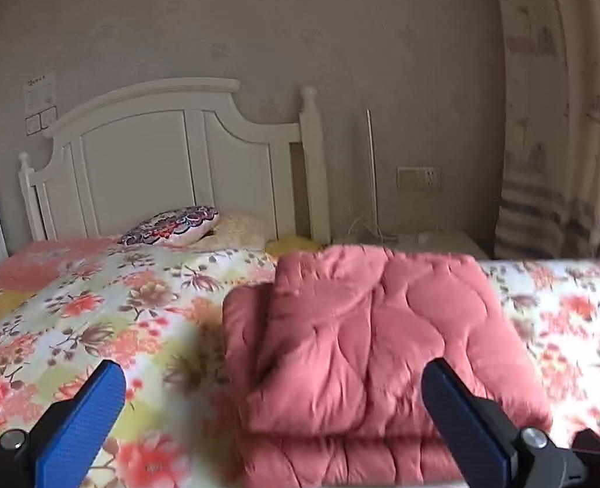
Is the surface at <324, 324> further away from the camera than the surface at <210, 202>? No.
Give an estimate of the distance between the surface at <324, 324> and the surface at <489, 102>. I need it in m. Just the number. 1.26
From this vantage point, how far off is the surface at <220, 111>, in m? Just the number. 1.30
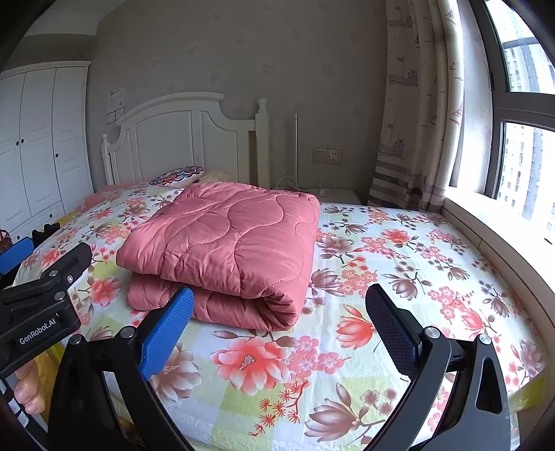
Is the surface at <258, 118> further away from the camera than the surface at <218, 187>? Yes.
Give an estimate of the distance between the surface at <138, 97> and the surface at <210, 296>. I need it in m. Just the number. 1.85
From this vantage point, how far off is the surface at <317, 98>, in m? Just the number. 1.06
